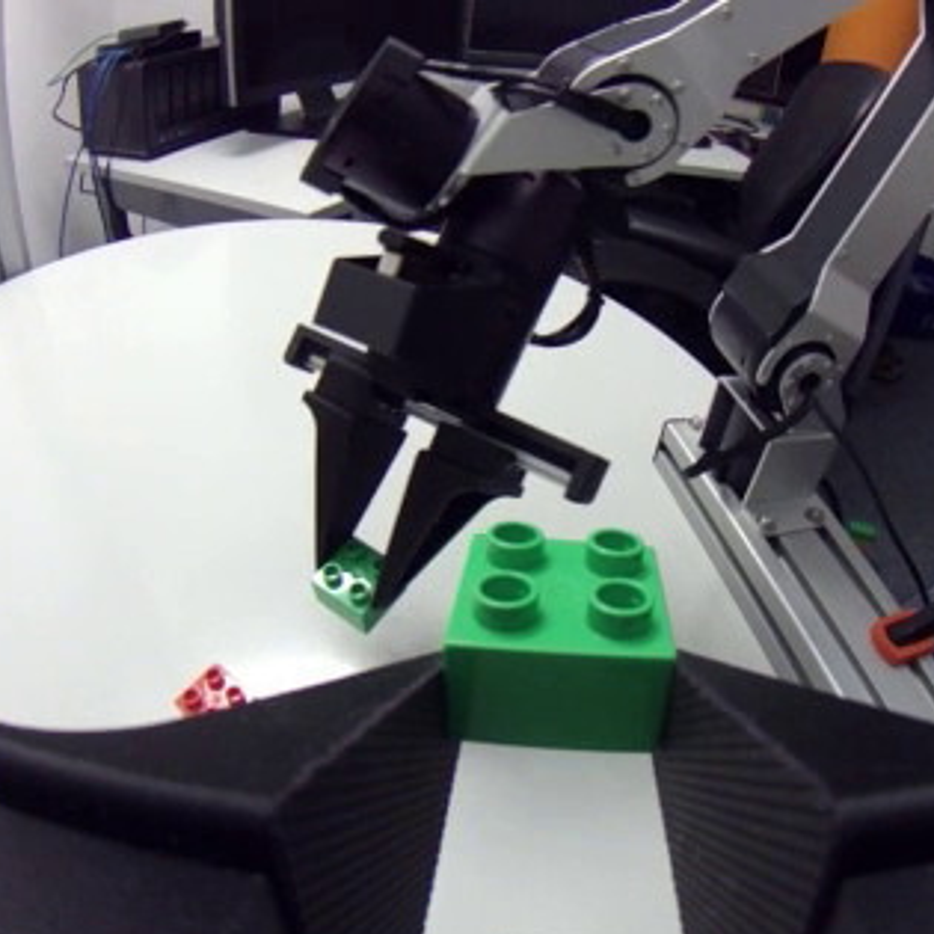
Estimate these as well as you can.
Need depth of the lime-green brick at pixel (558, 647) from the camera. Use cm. Around 9.6 cm.
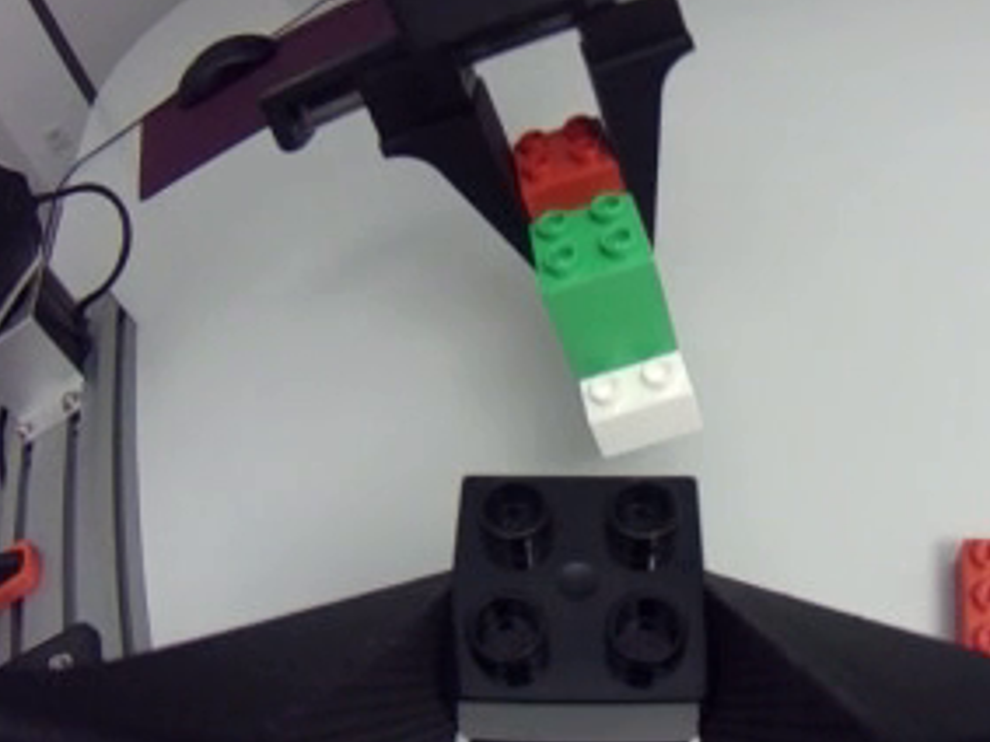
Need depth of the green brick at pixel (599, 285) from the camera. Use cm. Around 21.2 cm.
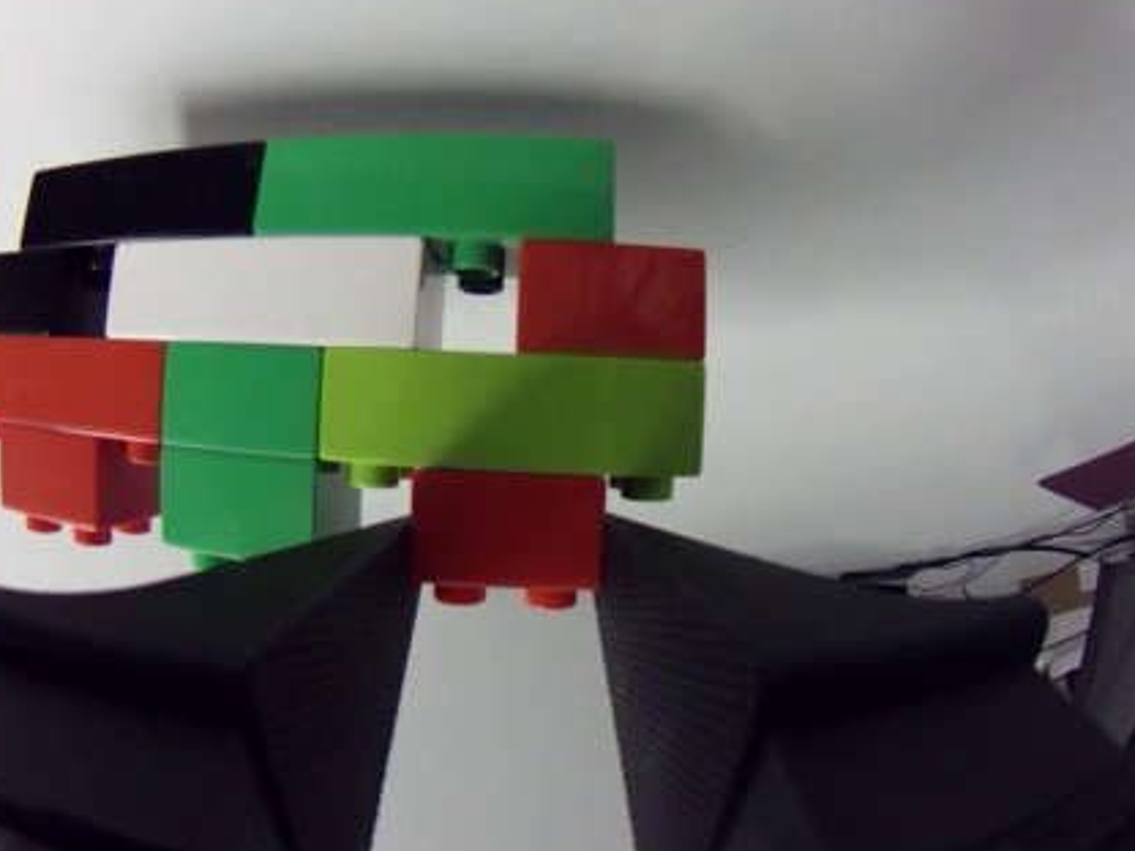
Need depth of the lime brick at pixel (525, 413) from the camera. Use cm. Around 9.9 cm.
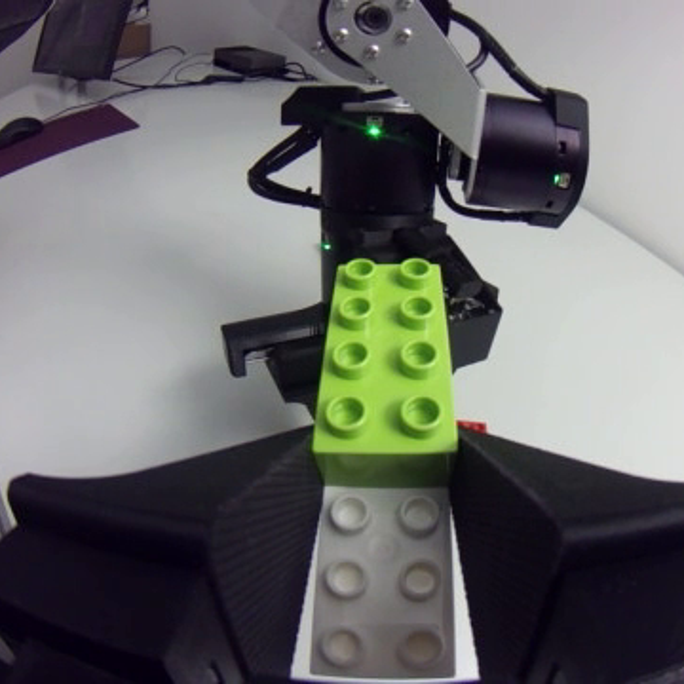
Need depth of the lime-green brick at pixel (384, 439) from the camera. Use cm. Around 9.5 cm.
